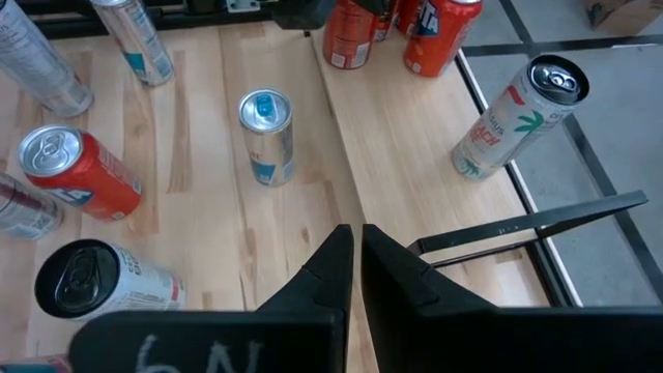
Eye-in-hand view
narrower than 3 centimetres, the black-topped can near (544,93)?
Nope
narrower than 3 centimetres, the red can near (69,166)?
Nope
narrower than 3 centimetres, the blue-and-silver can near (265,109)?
Nope
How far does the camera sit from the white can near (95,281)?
Around 23.3 centimetres
